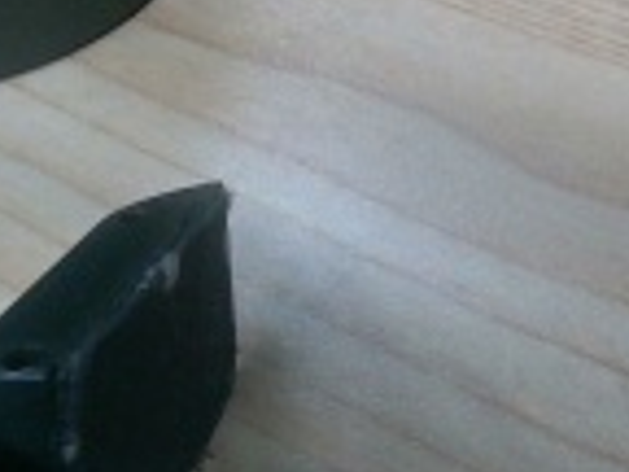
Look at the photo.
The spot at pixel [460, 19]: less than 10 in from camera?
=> yes
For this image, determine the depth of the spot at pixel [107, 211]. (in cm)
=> about 16.5 cm
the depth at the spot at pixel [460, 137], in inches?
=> about 6.2 in
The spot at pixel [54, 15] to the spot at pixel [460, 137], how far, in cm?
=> about 7.2 cm
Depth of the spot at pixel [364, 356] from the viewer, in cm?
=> about 14.5 cm
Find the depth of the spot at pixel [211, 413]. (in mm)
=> about 106 mm
